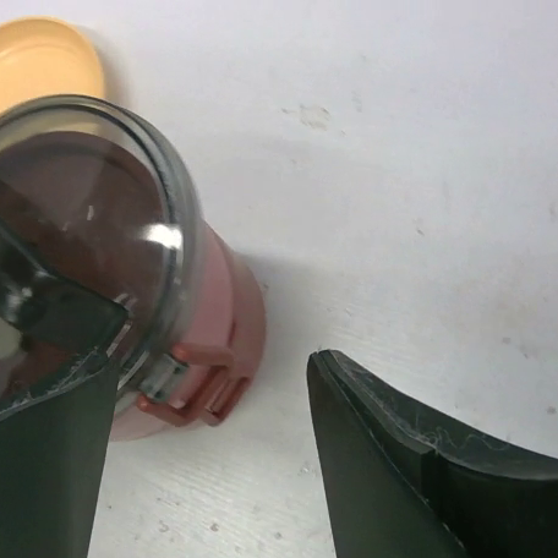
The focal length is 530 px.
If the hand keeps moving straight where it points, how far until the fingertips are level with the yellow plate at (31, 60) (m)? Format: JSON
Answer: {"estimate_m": 0.40}
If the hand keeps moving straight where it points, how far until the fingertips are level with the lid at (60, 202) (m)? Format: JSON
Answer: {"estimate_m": 0.09}
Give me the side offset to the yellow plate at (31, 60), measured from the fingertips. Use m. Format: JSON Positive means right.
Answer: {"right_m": -0.17}
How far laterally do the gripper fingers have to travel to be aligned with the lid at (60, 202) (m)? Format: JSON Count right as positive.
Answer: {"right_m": -0.06}
